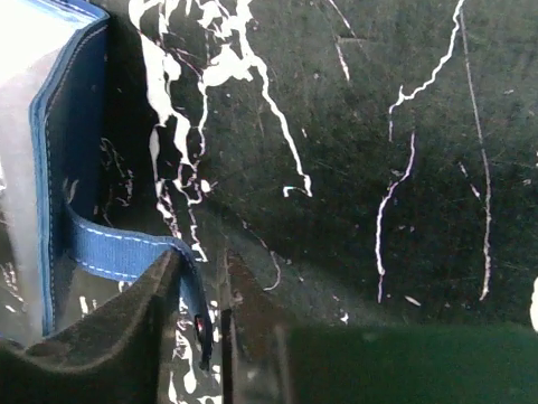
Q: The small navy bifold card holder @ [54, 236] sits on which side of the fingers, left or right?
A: left
